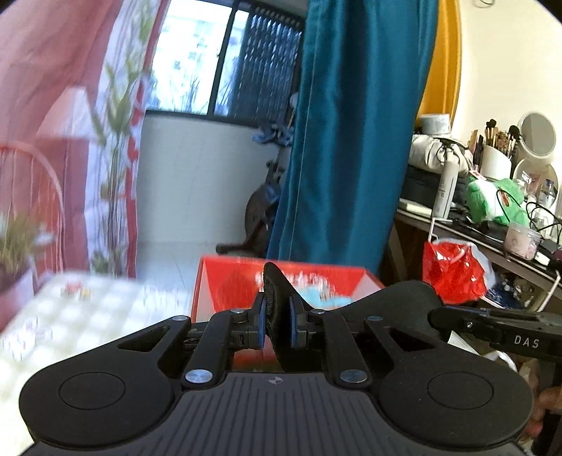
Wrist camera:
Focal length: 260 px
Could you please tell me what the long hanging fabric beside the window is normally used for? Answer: Covering a window
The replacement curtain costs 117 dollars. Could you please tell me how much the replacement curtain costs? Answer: The replacement curtain costs 117 dollars.
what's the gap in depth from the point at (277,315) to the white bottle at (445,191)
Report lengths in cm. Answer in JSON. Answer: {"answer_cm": 41.3}
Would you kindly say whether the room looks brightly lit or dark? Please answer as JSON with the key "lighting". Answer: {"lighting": "brightly lit"}
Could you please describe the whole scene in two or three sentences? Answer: A black gripper reaches into a room, with dark fabric by its fingers and a red and white object behind it. A pale patterned surface and sheer pink fabric are on the left, and long curtains hang near a window at the back. On the right, a cluttered shelf holds brushes, a bottle, bags and a round mirror.
